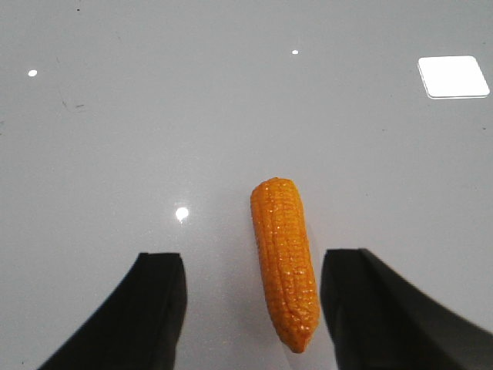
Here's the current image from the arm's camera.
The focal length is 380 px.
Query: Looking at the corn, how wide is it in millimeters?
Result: 38 mm
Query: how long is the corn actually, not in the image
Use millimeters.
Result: 134 mm
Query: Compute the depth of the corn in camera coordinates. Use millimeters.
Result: 276 mm
